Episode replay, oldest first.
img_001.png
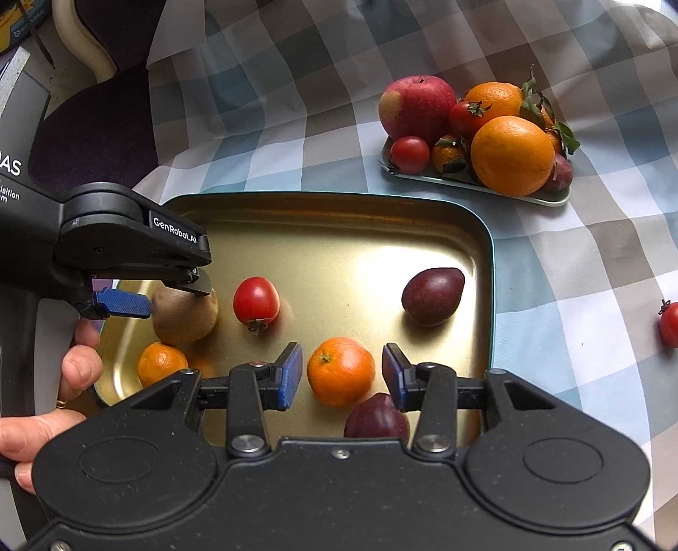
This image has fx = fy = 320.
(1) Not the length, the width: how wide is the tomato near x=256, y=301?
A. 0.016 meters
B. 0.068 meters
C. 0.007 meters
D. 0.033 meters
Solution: D. 0.033 meters
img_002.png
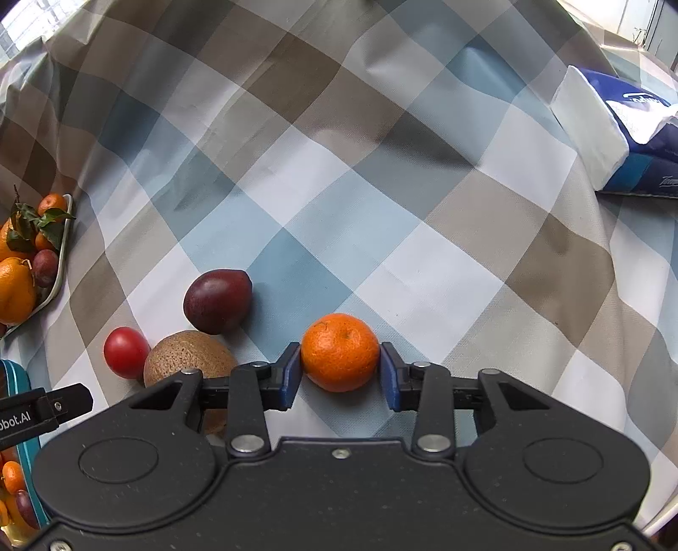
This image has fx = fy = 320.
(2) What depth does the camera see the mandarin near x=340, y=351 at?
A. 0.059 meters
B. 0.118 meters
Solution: B. 0.118 meters
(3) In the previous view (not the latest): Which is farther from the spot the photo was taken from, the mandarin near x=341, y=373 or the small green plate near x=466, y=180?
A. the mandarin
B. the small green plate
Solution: B. the small green plate
